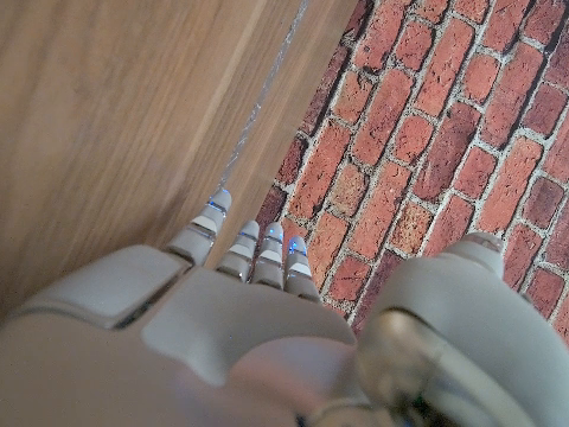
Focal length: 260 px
Q1. Would the surface at [12, 225] be more than 5 cm from the camera in this shot? Answer yes or no.
A1. Yes

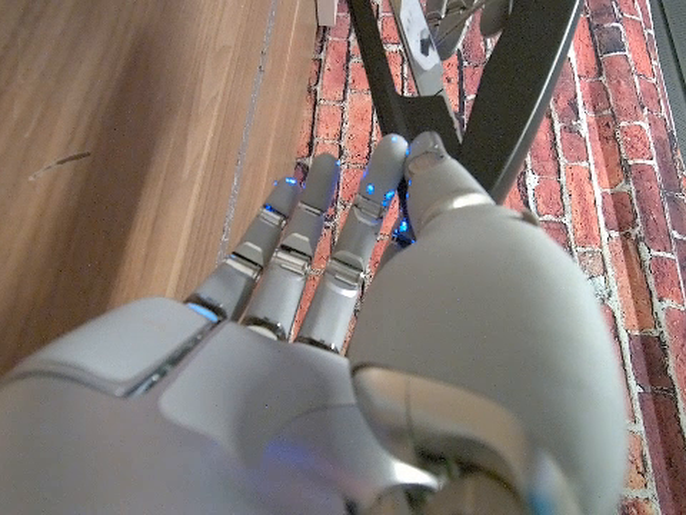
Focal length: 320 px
Q2. Would the surface at [553, 166] be more than 100 cm from the camera in this shot? Answer yes or no.
A2. No

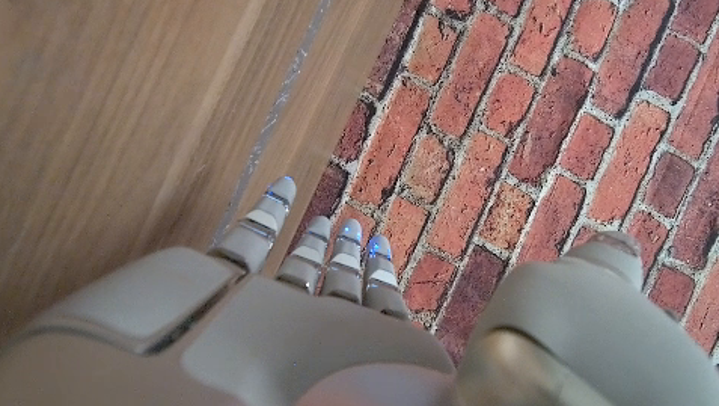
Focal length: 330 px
Q3. Would the surface at [552, 175] be more than 82 cm from the camera in this shot? Answer yes or no.
A3. No

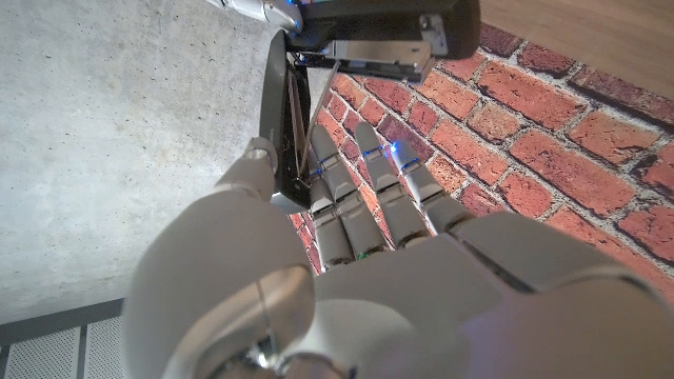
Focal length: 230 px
Q4. Would the surface at [566, 47] be more than 29 cm from the camera in this shot? Answer yes or no.
A4. Yes

